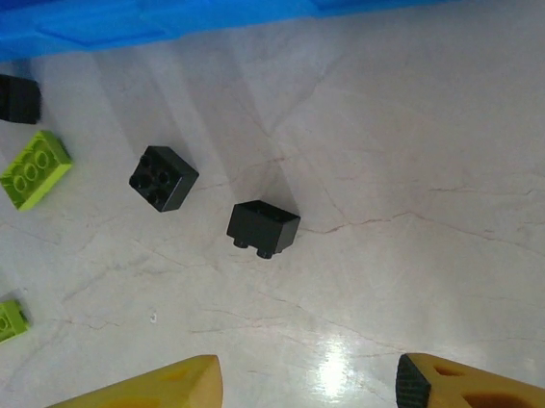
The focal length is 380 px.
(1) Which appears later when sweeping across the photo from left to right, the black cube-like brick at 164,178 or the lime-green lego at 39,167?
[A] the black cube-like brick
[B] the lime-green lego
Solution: A
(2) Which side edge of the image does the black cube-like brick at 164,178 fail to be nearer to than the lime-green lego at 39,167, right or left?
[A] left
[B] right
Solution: A
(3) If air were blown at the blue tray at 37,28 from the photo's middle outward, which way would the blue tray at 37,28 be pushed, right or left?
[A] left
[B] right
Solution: A
